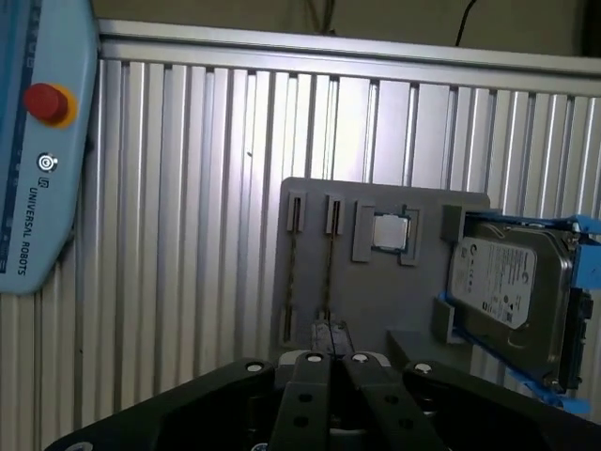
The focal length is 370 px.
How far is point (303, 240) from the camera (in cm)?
36.1
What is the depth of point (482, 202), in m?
0.366
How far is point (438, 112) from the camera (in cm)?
36.3
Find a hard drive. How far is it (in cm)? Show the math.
Position in the image: (520, 305)
Edges: (511, 367), (528, 223)
Apparent size = √((528 − 511)² + (367 − 223)²) = 145 px
Real size ≈ 10.4 cm
Distance = focal length × real size ÷ apparent size = 370 × 10.4 ÷ 145 = 26.5 cm
